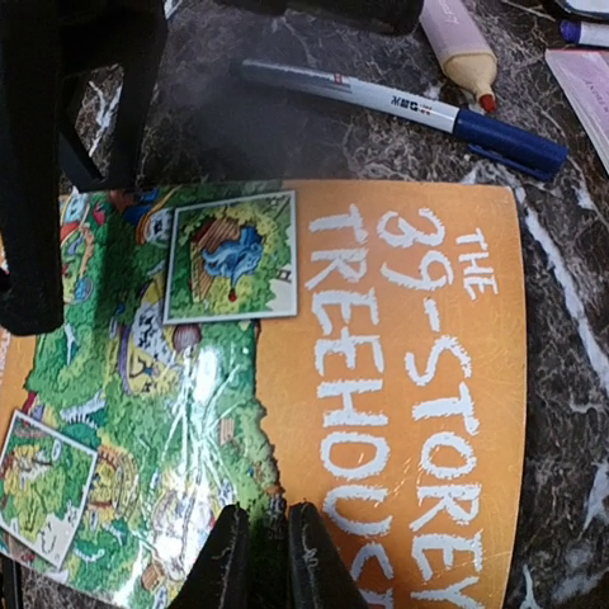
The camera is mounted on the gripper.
Q1. Would the pale tube survive a crop that discards the left half of the image?
A1. Yes

Q2. Is the pale tube closer to the image's right edge than to its left edge?
A2. Yes

